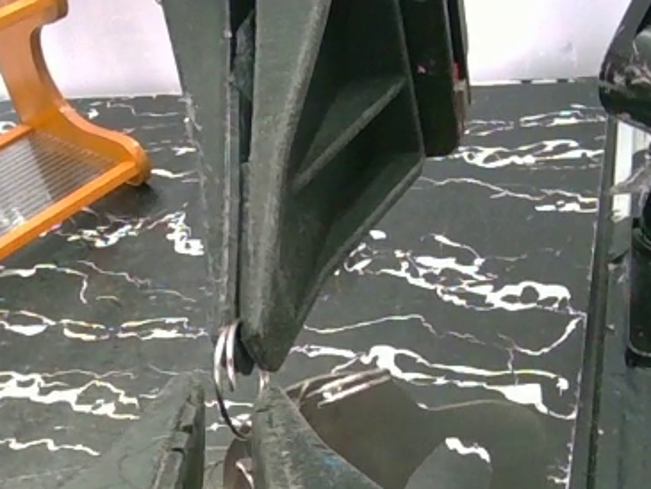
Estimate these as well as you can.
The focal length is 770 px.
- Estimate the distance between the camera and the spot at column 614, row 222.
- Roughly 50 cm
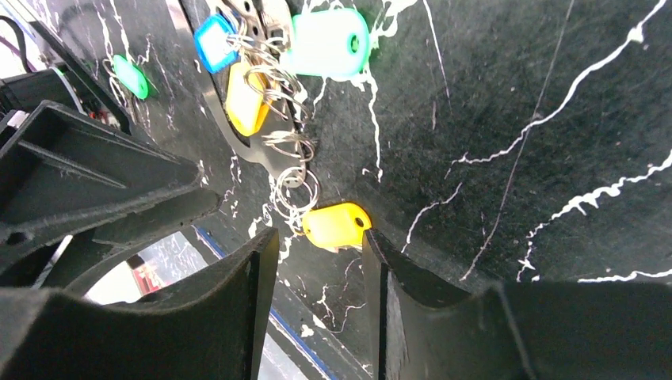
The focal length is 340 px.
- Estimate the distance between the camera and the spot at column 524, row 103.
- Roughly 10 cm
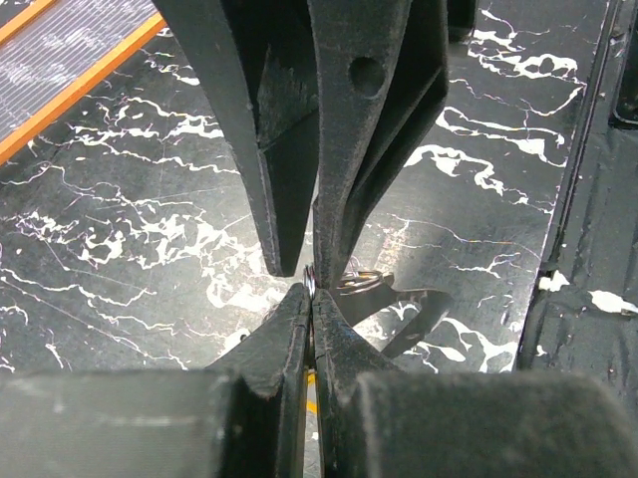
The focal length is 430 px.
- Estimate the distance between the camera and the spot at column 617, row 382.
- Roughly 25 cm
